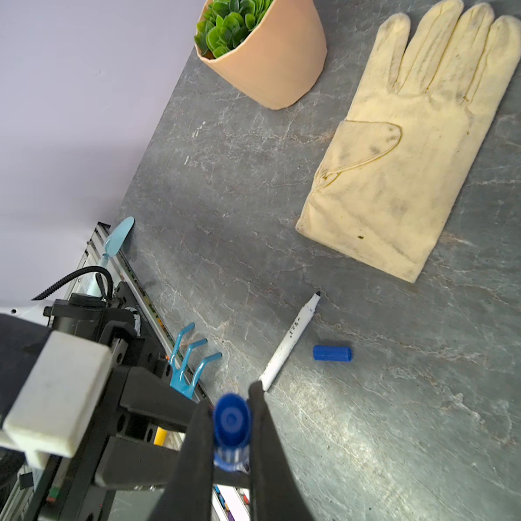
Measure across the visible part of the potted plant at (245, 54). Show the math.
True size: about 15.6 cm
Edge pixels: (197, 54), (325, 54)
Size in pixels = 325 - 197 = 128 px
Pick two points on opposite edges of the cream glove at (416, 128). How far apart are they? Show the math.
True size: about 13.1 cm
Edge pixels: (353, 101), (475, 155)
Size in pixels = sqrt((475 - 353)^2 + (155 - 101)^2) = 133 px
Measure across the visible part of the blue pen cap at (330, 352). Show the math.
True size: about 3.6 cm
Edge pixels: (313, 352), (352, 354)
Size in pixels = sqrt((352 - 313)^2 + (354 - 352)^2) = 39 px
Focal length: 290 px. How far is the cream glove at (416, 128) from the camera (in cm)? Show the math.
Depth = focal length * true size / size in pixels = 290 * 13.1 / 133 = 28.6 cm
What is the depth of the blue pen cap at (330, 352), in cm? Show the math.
Depth = focal length * true size / size in pixels = 290 * 3.6 / 39 = 26.8 cm
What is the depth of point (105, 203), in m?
0.713
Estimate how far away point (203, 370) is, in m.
0.399
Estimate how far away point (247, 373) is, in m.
0.352
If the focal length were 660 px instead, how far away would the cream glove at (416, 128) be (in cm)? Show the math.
Depth = focal length * true size / size in pixels = 660 * 13.1 / 133 = 65.0 cm
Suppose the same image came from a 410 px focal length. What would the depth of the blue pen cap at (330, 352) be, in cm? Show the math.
Depth = focal length * true size / size in pixels = 410 * 3.6 / 39 = 37.8 cm
